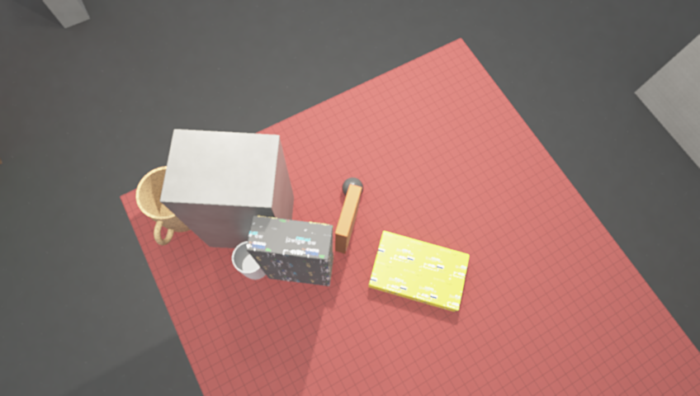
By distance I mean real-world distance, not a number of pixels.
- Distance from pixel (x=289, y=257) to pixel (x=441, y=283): 12 inches
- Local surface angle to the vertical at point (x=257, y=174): 90°
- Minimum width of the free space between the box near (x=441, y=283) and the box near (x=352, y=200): 2 inches
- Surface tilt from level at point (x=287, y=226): 0°
